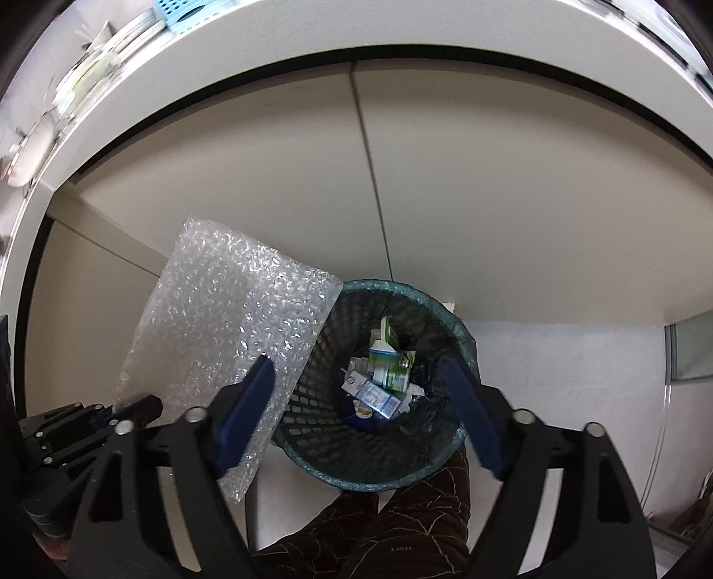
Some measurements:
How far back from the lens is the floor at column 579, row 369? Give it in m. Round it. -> 0.69 m
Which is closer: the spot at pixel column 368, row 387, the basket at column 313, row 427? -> the basket at column 313, row 427
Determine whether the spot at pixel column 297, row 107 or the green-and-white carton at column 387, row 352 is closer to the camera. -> the spot at pixel column 297, row 107
